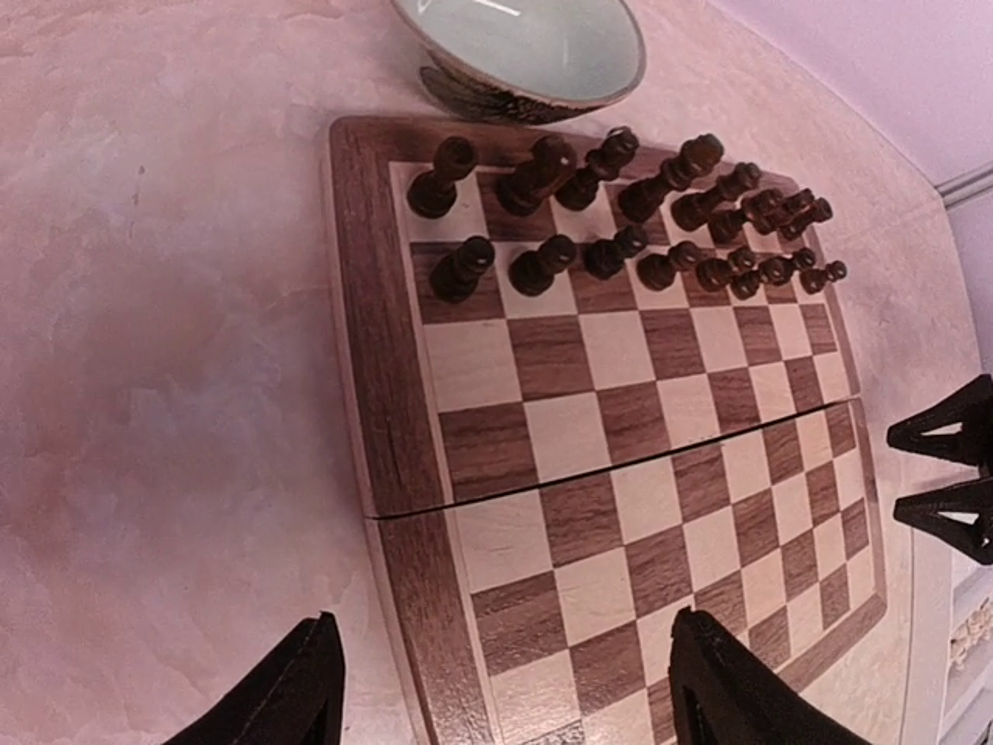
### Is the chessboard located at column 595, row 457 at a distance of less than 20 centimeters from the tips of the gripper fingers? (Y/N)
Y.

### What's the left-right separation from the fingertips to the small pawn located at column 456, row 275? Measure in cm.
Left by 1.4 centimeters.

### What up/down adjustment of the end effector, in its own frame, centers it on the small pawn located at column 456, row 275? Measure in cm.
Up by 3.8 centimeters.

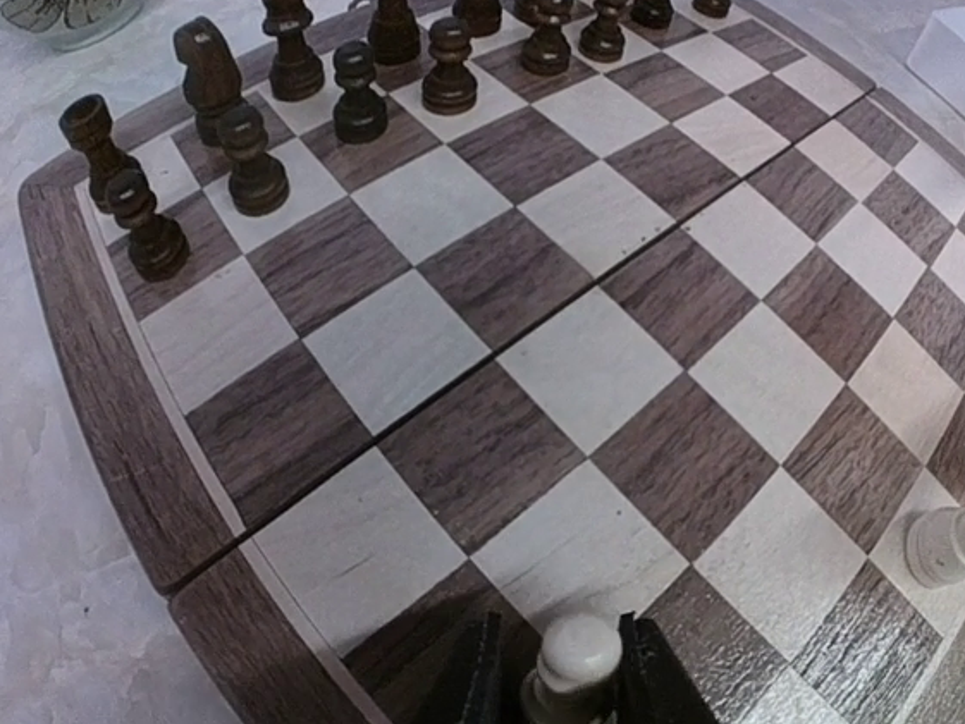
### Is the chessboard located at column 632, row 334 at a distance of less than 3 centimeters from the tips of the gripper fingers? (Y/N)
N.

